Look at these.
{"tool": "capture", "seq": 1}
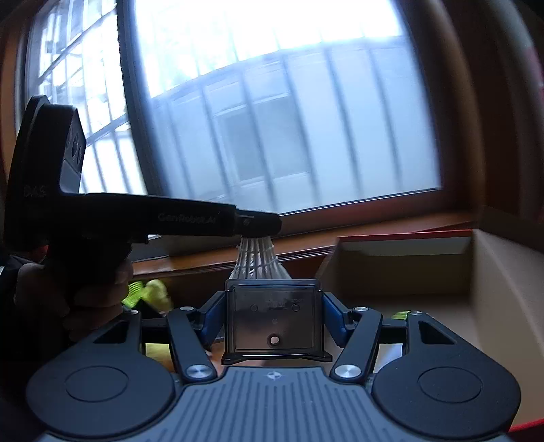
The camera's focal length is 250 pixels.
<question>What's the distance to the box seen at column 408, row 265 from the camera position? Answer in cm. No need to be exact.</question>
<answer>38</answer>
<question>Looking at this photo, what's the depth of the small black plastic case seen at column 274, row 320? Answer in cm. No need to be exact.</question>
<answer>11</answer>
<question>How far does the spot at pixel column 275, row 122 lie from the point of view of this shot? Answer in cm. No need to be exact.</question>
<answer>62</answer>
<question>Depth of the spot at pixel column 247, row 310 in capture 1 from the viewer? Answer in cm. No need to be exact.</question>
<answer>11</answer>
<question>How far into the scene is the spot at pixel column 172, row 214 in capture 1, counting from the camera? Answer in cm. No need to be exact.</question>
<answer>11</answer>
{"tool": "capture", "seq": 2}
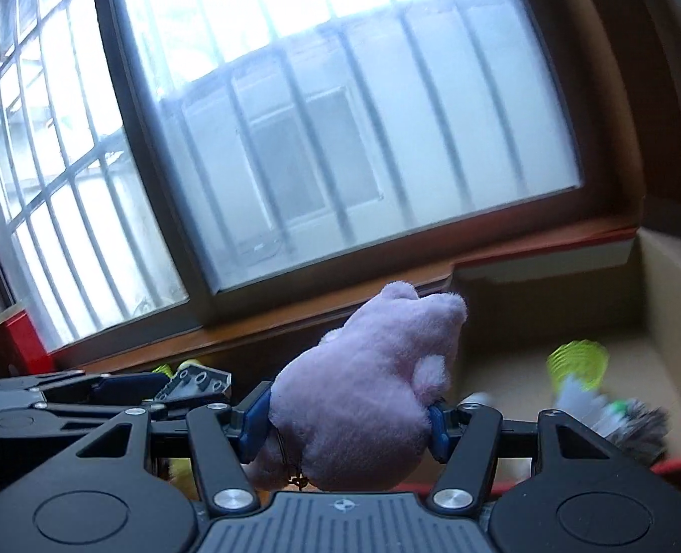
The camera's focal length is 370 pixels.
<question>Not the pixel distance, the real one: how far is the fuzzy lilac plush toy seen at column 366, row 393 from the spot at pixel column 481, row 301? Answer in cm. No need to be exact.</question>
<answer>37</answer>
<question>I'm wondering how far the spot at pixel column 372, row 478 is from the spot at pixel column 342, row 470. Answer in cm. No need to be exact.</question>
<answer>1</answer>
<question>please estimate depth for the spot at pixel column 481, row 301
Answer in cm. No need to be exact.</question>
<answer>43</answer>
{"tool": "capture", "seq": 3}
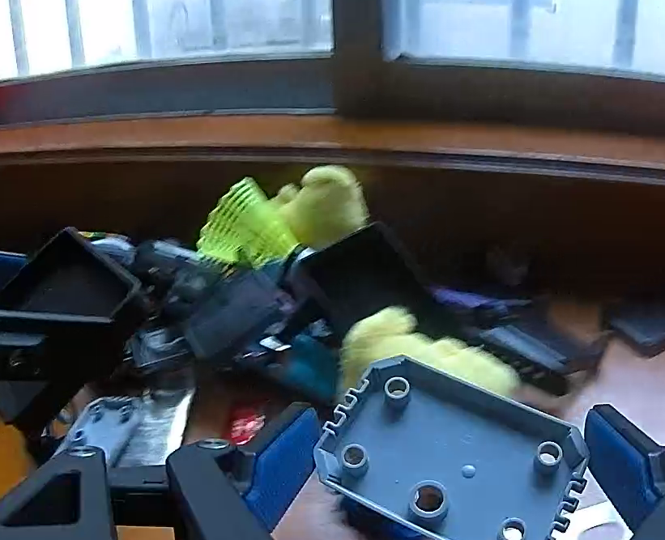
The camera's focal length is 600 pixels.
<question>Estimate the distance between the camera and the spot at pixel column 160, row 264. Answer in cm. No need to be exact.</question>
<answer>40</answer>
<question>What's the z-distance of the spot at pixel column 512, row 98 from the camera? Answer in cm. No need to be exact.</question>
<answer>49</answer>
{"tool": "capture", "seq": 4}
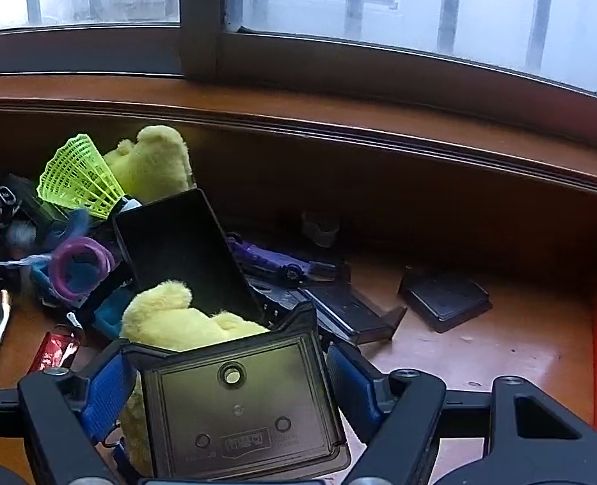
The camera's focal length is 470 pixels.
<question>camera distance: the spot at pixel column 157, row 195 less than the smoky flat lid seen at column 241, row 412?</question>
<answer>No.</answer>
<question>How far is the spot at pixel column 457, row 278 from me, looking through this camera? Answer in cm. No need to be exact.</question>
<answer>36</answer>
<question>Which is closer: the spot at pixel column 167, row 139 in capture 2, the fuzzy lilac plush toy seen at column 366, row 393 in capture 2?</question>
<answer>fuzzy lilac plush toy seen at column 366, row 393 in capture 2</answer>
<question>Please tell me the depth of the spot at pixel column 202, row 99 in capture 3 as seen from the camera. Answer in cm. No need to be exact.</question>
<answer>61</answer>
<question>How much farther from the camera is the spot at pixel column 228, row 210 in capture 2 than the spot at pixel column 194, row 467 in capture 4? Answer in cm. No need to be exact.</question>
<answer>60</answer>
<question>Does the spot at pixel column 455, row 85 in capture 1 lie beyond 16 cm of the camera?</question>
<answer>Yes.</answer>
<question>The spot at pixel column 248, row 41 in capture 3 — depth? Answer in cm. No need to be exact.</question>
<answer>69</answer>
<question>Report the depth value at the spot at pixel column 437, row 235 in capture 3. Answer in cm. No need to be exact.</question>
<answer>45</answer>
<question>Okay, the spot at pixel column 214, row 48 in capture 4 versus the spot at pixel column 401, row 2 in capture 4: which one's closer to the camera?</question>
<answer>spot at pixel column 214, row 48 in capture 4</answer>
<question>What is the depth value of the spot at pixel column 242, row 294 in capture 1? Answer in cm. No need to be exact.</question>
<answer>12</answer>
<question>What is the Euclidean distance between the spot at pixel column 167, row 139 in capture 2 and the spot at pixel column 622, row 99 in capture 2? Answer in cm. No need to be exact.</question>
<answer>74</answer>
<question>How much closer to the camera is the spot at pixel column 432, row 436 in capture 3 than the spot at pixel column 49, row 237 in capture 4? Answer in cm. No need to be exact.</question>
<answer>17</answer>
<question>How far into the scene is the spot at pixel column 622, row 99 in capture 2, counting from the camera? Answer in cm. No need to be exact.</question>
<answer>37</answer>
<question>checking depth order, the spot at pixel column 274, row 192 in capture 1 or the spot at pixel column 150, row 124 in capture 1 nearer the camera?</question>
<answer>spot at pixel column 150, row 124 in capture 1</answer>
